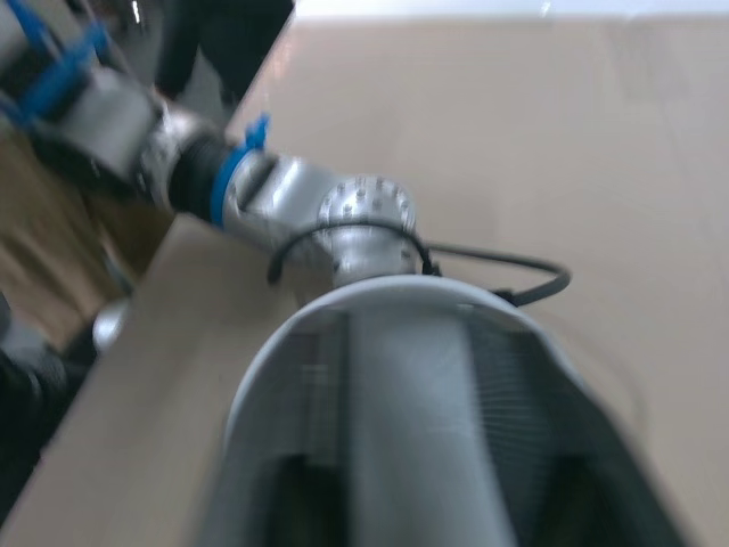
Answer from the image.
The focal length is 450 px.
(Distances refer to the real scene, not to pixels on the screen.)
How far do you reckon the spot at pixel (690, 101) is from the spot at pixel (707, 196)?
Somewhere around 12.7 centimetres.

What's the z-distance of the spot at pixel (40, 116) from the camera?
The spot at pixel (40, 116) sits about 26.4 centimetres away.

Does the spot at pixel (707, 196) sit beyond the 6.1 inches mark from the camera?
yes

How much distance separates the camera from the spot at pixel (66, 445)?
Depth: 27.4 centimetres.

